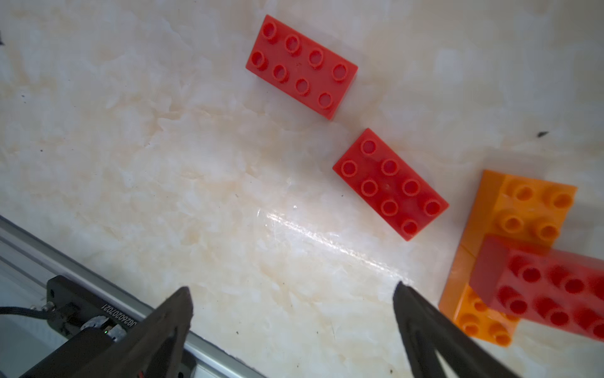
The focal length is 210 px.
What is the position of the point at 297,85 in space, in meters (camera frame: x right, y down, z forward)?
(0.001, -0.057, 0.132)

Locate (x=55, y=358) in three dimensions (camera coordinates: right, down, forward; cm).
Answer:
(-20.6, 14.1, 18.1)

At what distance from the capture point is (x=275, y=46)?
0.429ft

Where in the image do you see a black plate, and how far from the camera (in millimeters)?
[82,304], 222 millimeters

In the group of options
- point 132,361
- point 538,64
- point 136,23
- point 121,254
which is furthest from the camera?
point 121,254

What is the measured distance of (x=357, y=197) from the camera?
156mm

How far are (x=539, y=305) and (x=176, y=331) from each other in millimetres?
171

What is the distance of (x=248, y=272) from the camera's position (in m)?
0.187

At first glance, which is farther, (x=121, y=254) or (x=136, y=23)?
(x=121, y=254)

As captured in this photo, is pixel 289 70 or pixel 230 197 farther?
pixel 230 197

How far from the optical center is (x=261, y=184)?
171 mm

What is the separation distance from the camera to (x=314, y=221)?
0.543ft

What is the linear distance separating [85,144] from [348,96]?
0.251m

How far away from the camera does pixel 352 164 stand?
13.2cm

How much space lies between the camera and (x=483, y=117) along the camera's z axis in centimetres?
13.0

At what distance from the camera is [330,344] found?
180 mm

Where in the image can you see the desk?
[164, 163]

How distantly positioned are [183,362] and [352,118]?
26.7 cm

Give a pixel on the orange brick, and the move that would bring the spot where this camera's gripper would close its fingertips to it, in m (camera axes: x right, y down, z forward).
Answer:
(522, 212), offset (0.124, -0.035, 0.020)

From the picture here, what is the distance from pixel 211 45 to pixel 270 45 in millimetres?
60
